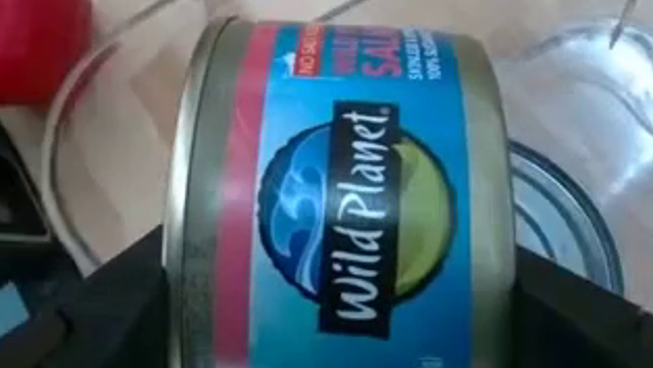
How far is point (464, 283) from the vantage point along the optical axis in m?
0.084

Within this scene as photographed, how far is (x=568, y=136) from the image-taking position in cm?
22.2

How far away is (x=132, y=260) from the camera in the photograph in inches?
3.48

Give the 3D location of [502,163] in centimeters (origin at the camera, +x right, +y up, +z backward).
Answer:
(2.2, 0.3, -8.9)

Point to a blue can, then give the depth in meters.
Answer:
(344, 254), 0.082 meters

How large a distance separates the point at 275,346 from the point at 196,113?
32 millimetres

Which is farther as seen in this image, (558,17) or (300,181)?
(558,17)

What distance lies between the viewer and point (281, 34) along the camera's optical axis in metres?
0.099

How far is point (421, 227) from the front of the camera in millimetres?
84

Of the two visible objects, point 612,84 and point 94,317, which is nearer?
point 94,317

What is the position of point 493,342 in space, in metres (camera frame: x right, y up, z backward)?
(0.020, -0.019, -0.088)

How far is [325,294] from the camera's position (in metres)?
0.083

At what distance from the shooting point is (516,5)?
231 millimetres

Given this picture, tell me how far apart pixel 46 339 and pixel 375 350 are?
0.124ft

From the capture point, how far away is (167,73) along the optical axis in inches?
10.08

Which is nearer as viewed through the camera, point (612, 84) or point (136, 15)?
point (612, 84)

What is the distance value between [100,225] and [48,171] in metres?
0.032

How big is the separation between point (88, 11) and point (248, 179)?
19.8 cm
